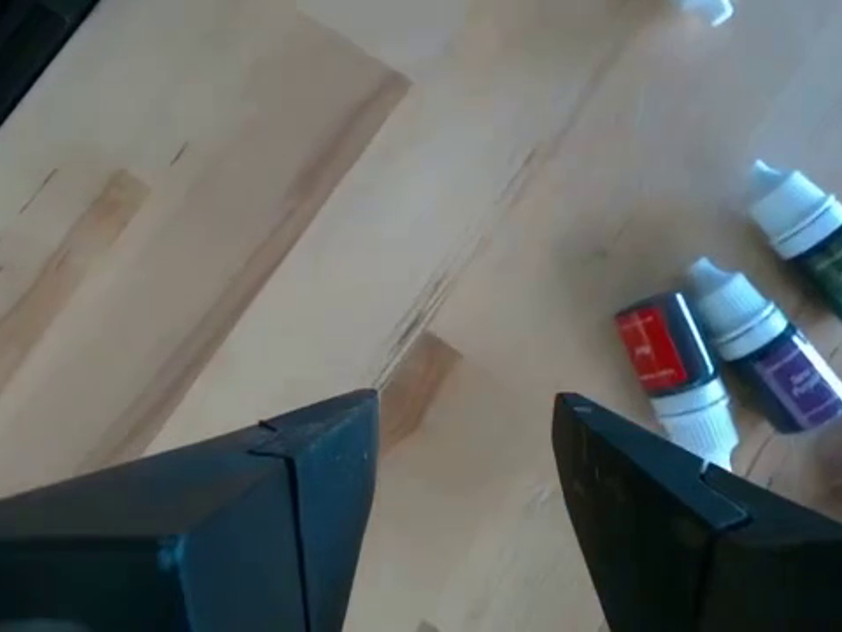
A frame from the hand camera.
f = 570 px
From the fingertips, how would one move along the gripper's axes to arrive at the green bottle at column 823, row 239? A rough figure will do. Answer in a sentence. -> You'd move 90 millimetres right, 24 millimetres up and 43 millimetres forward.
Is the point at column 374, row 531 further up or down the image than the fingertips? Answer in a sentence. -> The point at column 374, row 531 is further down in the image.
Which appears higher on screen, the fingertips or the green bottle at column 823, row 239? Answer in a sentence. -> In the picture, the green bottle at column 823, row 239 appears higher than the fingertips.
